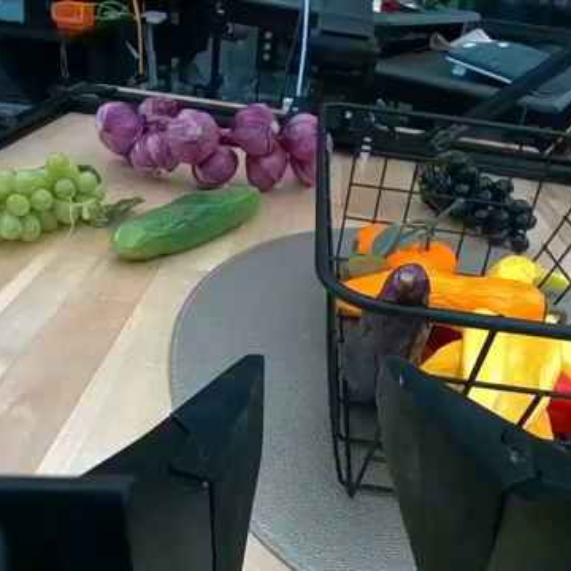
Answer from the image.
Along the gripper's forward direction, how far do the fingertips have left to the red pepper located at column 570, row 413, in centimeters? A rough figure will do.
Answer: 14 cm
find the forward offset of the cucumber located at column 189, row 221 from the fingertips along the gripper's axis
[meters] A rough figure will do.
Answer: 0.33 m
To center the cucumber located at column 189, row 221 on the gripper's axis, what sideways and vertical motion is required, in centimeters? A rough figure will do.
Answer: left: 8 cm / down: 4 cm
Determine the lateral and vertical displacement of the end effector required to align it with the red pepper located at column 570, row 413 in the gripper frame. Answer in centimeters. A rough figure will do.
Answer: right: 15 cm / down: 10 cm
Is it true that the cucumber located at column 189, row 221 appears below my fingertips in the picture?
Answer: no
